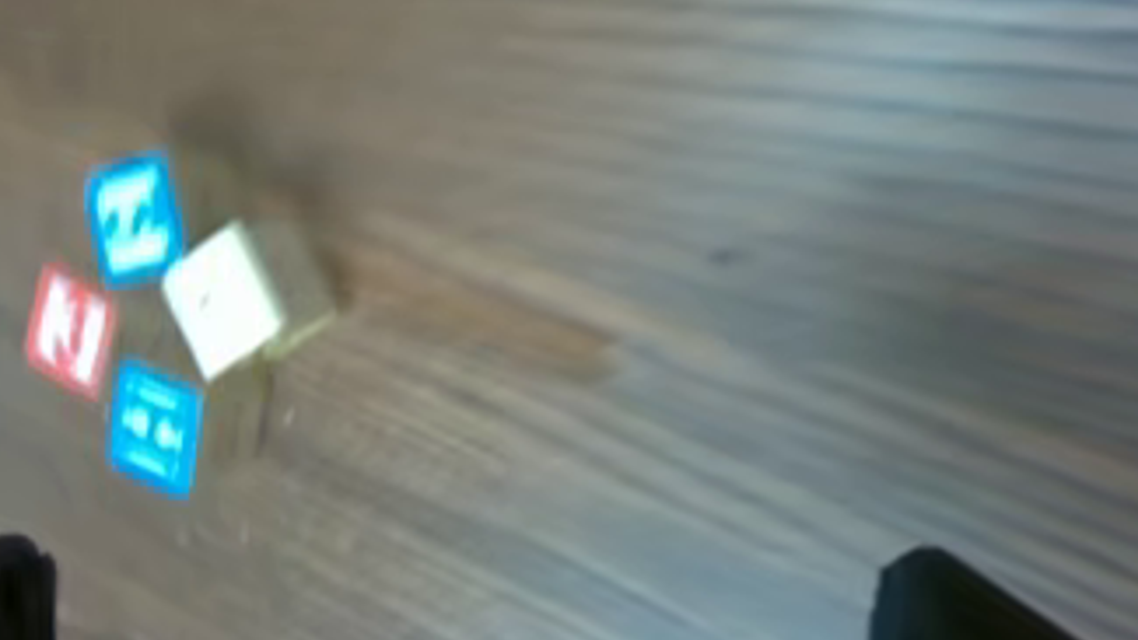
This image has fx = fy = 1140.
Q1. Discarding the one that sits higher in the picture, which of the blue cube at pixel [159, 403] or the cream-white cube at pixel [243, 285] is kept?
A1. The blue cube.

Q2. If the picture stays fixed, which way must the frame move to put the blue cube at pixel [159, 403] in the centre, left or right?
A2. Left.

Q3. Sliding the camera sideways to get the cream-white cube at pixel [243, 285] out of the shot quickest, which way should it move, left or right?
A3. Right.

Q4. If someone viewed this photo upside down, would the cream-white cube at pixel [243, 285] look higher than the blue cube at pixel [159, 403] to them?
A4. No.

